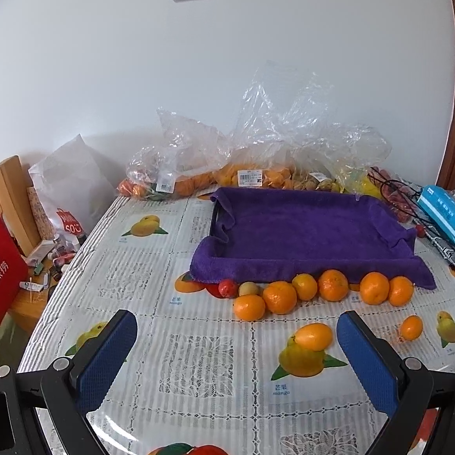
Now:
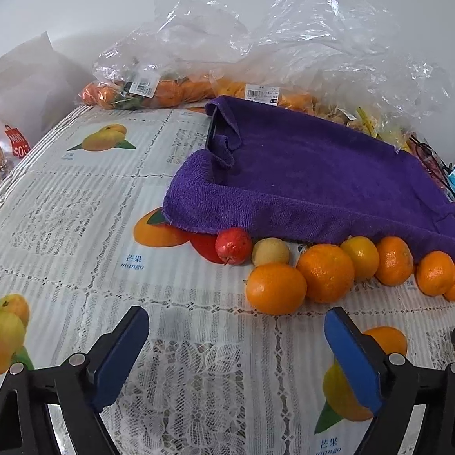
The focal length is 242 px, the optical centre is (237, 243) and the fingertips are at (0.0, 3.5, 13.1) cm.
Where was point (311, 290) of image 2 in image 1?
[270, 307]
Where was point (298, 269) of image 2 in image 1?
[261, 296]
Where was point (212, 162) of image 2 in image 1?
[214, 242]
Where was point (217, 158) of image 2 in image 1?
[218, 239]
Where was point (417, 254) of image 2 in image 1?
[356, 277]
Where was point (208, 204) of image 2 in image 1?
[213, 268]
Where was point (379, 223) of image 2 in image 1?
[317, 263]
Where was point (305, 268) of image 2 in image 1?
[265, 295]
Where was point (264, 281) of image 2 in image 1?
[241, 304]
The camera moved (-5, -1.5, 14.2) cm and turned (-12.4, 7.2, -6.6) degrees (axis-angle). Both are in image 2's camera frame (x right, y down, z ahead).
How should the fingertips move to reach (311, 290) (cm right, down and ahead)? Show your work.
Same point in image 1: (270, 307)
Lens distortion: small
With the camera's turn undone = (270, 307) rotated by (12.4, -7.2, 6.6) degrees = (234, 254)
Shift in x = 234 - 311 = -77 px
Pixels from centre = 234 - 237 = -3 px
Depth = (focal length · move right - pixels from centre · move ahead) / shift = (242 · (-5) - (-3) · 14.2) / (-77) = (-1210 - (-42.6)) / (-77) = -1167.4 / (-77) = 15.2 cm
Right of the camera ≈ 4.9 cm
Down from the camera ≈ 3.1 cm
From the fingertips = (right, down, depth) - fingertips = (4.9, 3.1, 15.2) - (0.0, 3.5, 13.1) = (4.9, -0.4, 2.1) cm
Between the fingers? no
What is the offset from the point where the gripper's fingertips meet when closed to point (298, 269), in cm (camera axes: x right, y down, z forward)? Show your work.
Same point in image 1: (261, 296)
Lens distortion: small
With the camera's turn undone = (261, 296) rotated by (12.4, -7.2, 6.6) degrees = (227, 243)
Shift in x = 227 - 298 = -71 px
Pixels from centre = 227 - 237 = -10 px
Depth = (focal length · move right - pixels from centre · move ahead) / shift = (242 · (-5) - (-10) · 14.2) / (-71) = (-1210 - (-142)) / (-71) = -1068 / (-71) = 15.0 cm
Right of the camera = (x - centre x) · depth / focal length = (298 - 237) · 15.0 / 242 = 3.8 cm
Down from the camera = (y - centre y) · depth / focal length = (269 - 243) · 15.0 / 242 = 1.6 cm
From the fingertips = (right, down, depth) - fingertips = (3.8, 1.6, 15.0) - (0.0, 3.5, 13.1) = (3.8, -1.9, 1.9) cm
Between the fingers? no
